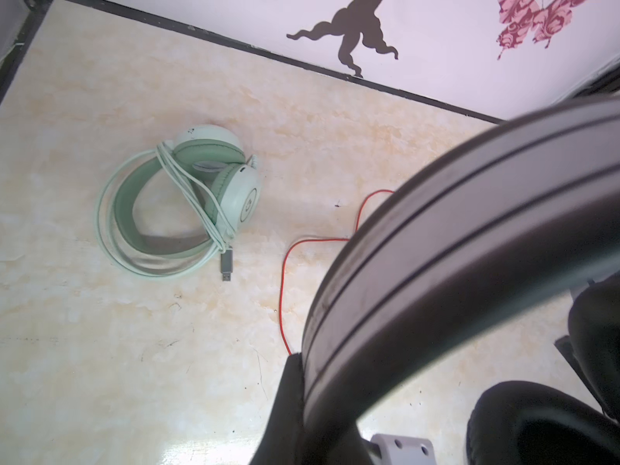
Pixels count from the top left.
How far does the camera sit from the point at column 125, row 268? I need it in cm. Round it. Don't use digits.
Thirty-five centimetres

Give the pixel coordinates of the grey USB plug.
column 225, row 265

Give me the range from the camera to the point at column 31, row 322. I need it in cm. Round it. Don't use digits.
Thirty-two centimetres

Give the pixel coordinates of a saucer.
Not in the image

